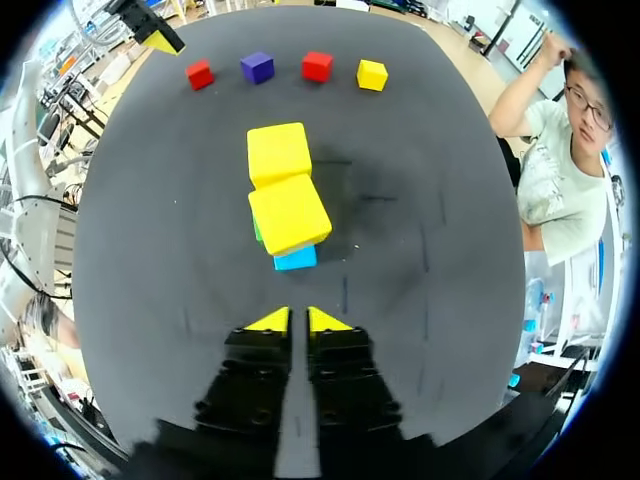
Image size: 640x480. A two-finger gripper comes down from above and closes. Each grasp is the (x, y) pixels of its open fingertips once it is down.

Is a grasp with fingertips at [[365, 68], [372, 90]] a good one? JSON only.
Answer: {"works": true}

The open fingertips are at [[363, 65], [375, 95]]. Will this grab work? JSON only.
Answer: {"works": true}

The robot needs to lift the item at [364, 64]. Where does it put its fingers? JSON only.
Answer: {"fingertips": [[350, 75], [388, 82]]}

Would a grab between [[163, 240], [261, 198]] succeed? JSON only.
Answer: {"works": false, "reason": "finger_hits_object"}

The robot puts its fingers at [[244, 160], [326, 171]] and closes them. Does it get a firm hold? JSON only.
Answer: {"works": true}

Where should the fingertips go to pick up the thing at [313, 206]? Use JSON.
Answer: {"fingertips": [[241, 210], [329, 191]]}

